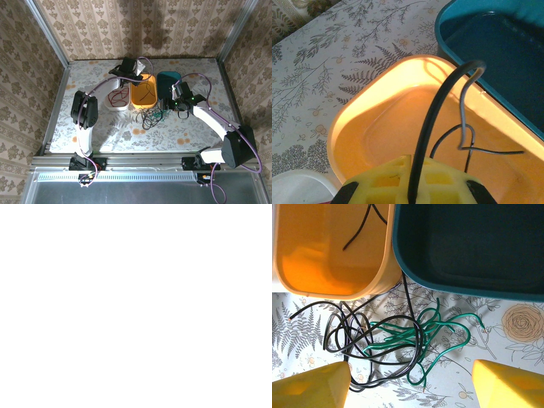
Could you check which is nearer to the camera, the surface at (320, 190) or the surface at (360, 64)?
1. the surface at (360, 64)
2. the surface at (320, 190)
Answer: 2
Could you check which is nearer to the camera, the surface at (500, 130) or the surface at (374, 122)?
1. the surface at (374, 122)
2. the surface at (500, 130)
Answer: 2
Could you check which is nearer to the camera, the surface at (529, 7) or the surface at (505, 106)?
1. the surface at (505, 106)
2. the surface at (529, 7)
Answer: 1
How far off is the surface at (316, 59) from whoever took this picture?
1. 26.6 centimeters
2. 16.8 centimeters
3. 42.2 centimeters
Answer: 1
